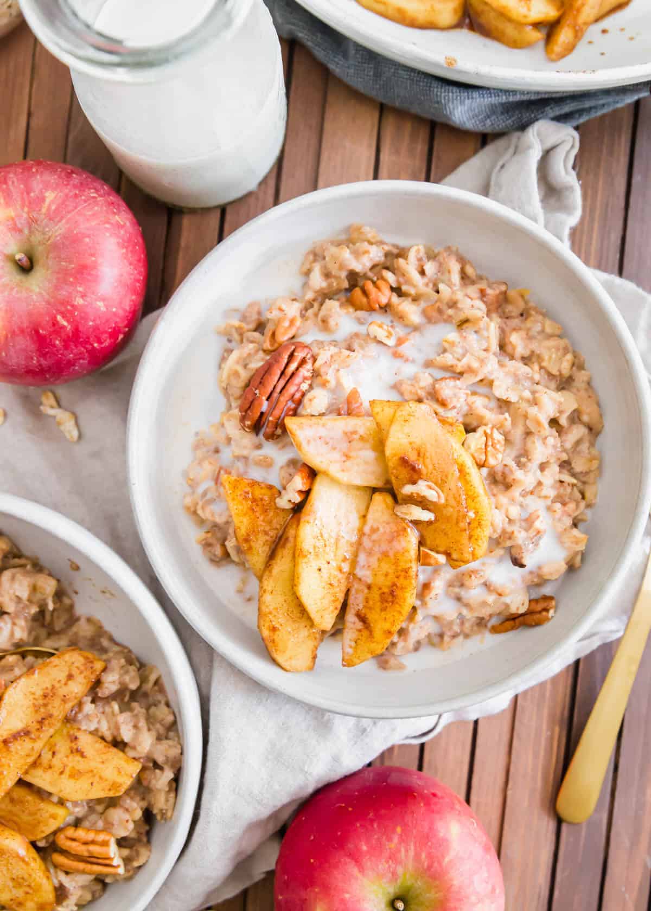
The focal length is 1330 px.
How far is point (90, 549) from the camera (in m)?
0.443
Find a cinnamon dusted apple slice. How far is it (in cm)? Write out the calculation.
Position in the image: (380, 583)
Edge pixels: (364, 660), (389, 494)
Size in pixels = sqrt((389 - 364)**2 + (660 - 494)**2) = 168 px
Actual size ~ 5.3 cm
Distance from the camera = focal length * actual size / size in pixels = 1330 * 5.3 / 168 = 42.0 cm
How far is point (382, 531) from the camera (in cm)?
41.6
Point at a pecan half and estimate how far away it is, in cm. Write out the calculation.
Position in the image: (276, 389)
Edge pixels: (253, 431), (304, 344)
Size in pixels = sqrt((304 - 253)**2 + (431 - 344)**2) = 101 px
Actual size ~ 3.3 cm
Distance from the camera = focal length * actual size / size in pixels = 1330 * 3.3 / 101 = 43.5 cm
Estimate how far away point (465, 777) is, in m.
0.496
